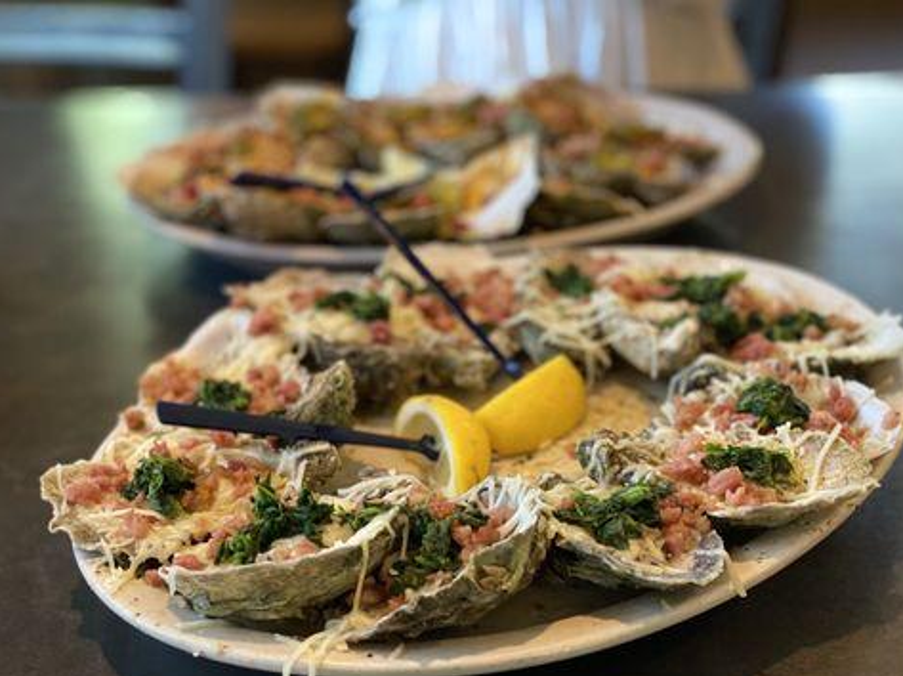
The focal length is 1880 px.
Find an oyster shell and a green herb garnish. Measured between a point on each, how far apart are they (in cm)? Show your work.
Oyster shell: pixel (791, 503), depth: about 64.3 cm
Green herb garnish: pixel (273, 524), depth: about 64.8 cm
Offset across the image: about 17.8 cm
Depth offset = 64.8 - 64.3 = 0.5 cm
Total distance = sqrt(offset across the image^2 + depth offset^2) = sqrt(17.8^2 + 0.5^2) = 17.8 cm
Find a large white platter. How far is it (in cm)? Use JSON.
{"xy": [545, 602], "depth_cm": 64.7}
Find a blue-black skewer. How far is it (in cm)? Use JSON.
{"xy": [428, 275], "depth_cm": 83.2}
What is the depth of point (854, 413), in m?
0.714
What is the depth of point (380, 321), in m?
0.823
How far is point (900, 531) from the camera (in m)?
0.730
